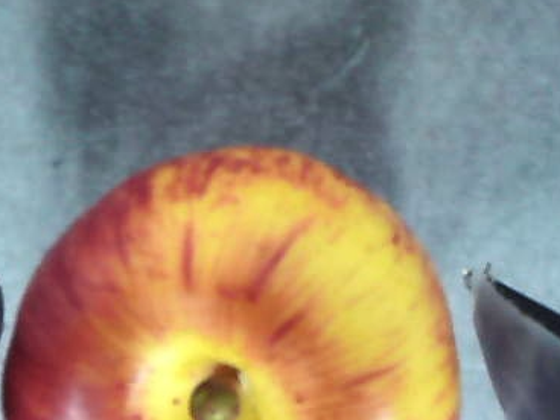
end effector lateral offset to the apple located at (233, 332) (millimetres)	left: 2
